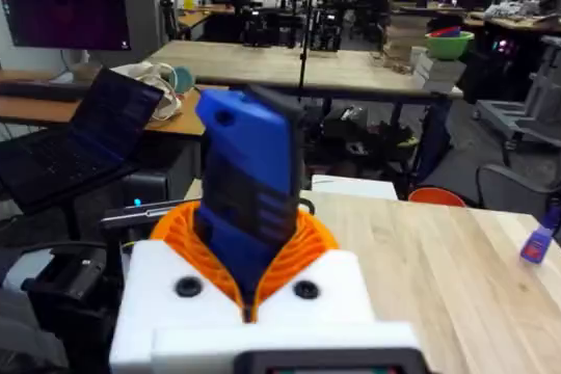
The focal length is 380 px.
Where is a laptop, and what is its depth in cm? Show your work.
Position in the image: (50, 162)
Opposite edges: (10, 192), (159, 90)
Size in pixels = √((159 − 10)² + (192 − 90)²) = 181 px
Physical size ≈ 40.7 cm
Distance = focal length × physical size / size in pixels = 380 × 40.7 / 181 = 85.4 cm
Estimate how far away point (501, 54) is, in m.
4.338
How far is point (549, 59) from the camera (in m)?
3.219
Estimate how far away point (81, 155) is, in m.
0.954
